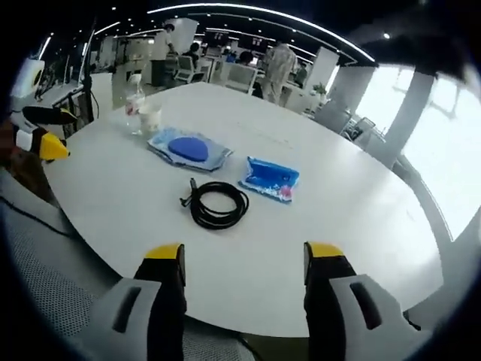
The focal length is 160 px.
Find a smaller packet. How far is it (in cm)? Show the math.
Location: (268, 179)
Edges: (263, 195), (275, 164)
Size in pixels = √((275 - 263)² + (195 - 164)²) = 33 px
Physical size ≈ 7.5 cm
Depth = focal length · physical size / size in pixels = 160 · 7.5 / 33 = 36.4 cm
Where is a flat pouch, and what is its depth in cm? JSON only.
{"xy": [188, 149], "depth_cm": 37.3}
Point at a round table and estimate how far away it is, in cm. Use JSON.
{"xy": [361, 210], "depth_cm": 40.7}
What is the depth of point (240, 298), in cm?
18.0
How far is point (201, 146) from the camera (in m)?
0.394
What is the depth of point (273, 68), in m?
2.117
